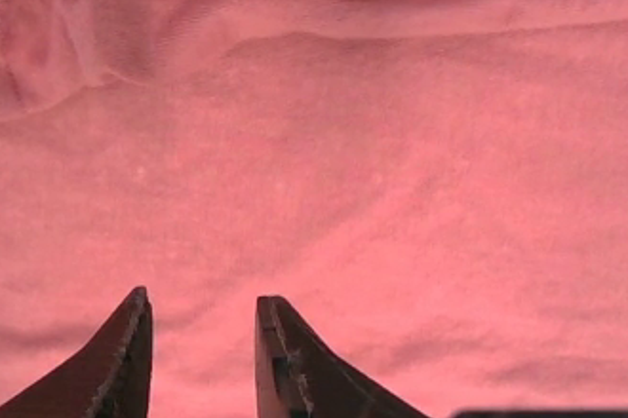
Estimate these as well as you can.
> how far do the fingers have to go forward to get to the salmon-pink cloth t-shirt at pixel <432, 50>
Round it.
roughly 7 centimetres
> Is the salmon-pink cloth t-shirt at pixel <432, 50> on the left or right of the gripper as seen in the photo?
right
